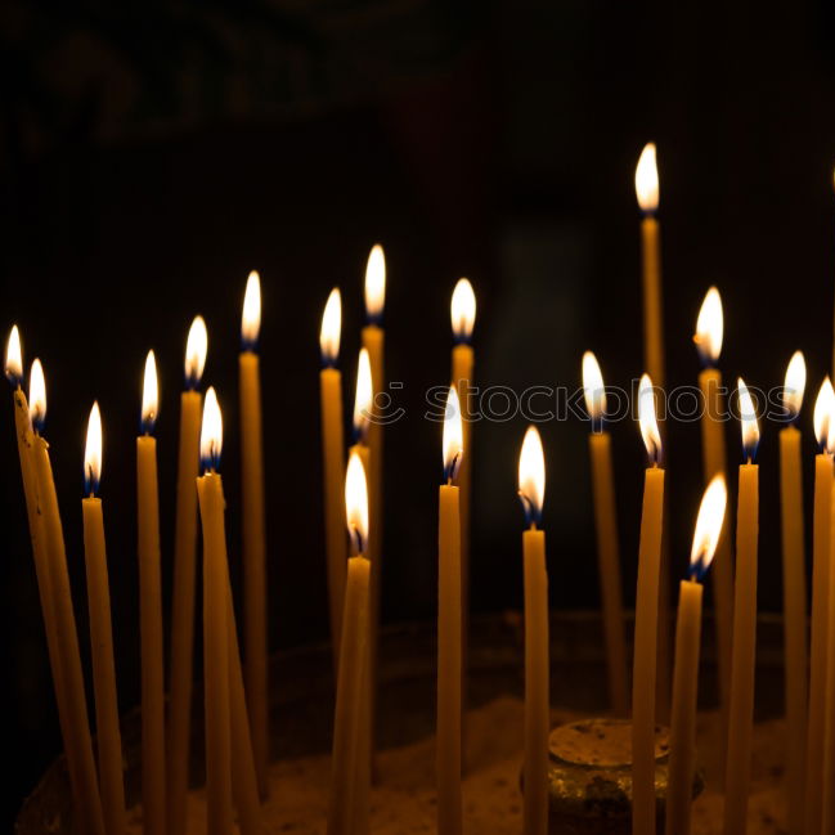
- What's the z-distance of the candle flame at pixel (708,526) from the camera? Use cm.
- 63.6 centimetres
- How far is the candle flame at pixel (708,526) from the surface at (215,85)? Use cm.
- 47.8 centimetres
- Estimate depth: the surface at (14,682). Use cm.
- 99.2 centimetres
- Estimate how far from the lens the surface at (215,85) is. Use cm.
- 102.0 centimetres
